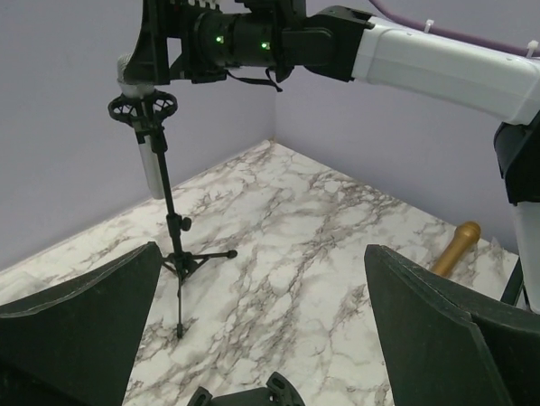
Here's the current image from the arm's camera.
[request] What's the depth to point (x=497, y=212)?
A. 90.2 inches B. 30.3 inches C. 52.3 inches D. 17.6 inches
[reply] B
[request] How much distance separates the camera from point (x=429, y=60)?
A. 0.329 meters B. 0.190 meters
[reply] A
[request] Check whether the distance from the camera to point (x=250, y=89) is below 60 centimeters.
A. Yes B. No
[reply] B
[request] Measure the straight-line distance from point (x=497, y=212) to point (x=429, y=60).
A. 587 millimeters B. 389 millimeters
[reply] A
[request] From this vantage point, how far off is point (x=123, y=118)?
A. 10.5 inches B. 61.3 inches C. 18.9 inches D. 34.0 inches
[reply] C
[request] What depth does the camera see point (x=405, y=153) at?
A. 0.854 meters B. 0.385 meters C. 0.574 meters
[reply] A
